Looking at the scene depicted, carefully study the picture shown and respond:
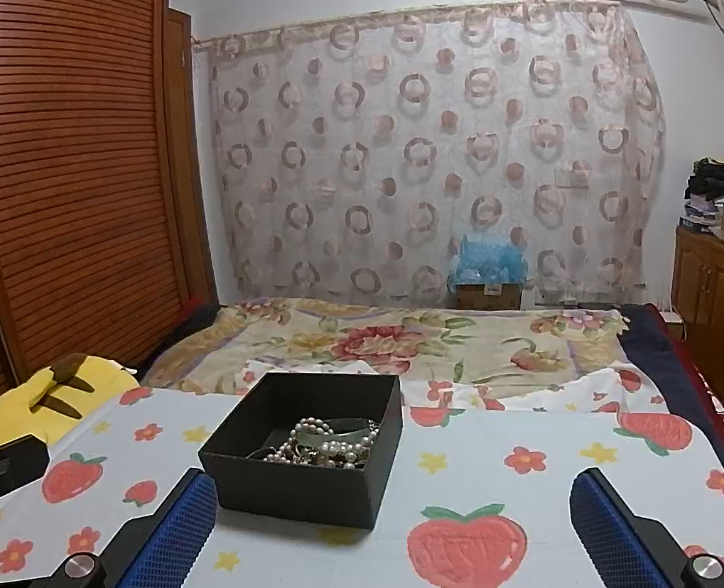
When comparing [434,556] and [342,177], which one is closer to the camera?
[434,556]

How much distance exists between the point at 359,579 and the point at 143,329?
3.919ft

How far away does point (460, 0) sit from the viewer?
1781 mm

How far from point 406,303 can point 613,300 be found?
1074mm

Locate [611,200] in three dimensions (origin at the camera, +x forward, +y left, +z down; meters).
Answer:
(1.822, -1.171, -0.483)

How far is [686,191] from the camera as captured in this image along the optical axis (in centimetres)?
170.9

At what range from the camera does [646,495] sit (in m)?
0.251

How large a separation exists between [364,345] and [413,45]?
1.525m

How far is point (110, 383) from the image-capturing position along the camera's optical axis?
0.729 meters

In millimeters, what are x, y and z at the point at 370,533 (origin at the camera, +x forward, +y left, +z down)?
(269, -4, 164)

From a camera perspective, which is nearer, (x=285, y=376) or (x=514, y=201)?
(x=285, y=376)

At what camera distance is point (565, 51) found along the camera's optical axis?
1703mm

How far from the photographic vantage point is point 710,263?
145.8 centimetres

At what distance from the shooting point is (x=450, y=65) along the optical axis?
6.192ft

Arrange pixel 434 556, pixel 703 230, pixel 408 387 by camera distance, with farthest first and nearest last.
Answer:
1. pixel 703 230
2. pixel 408 387
3. pixel 434 556

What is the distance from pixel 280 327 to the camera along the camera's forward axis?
1.422 meters

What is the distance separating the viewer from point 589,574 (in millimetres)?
201

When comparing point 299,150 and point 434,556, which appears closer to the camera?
point 434,556

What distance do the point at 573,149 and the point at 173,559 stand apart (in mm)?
2172

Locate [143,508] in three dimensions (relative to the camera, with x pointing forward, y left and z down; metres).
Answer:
(0.307, 0.191, 0.174)

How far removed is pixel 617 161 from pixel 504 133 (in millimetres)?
557

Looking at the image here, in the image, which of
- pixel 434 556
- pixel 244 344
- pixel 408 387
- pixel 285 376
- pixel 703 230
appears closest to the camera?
pixel 434 556

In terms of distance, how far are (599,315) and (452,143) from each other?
1.114 meters
